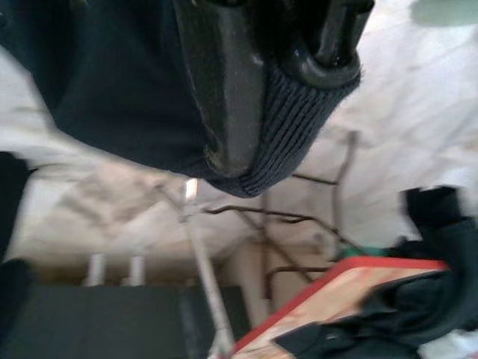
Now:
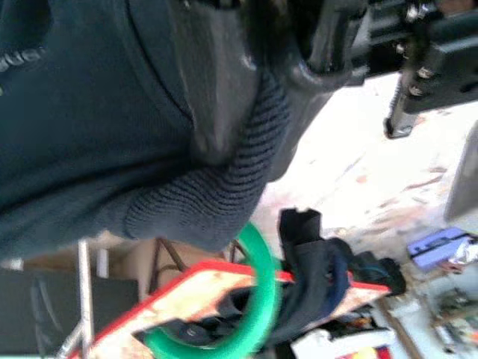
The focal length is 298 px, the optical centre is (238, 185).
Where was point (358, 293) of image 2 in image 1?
out of view
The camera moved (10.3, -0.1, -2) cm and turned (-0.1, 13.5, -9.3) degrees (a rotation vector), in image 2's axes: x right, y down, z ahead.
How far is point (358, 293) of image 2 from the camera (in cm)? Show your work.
In image 1: out of view, so can't triangulate
Depth by eye ≈ 91.2 cm
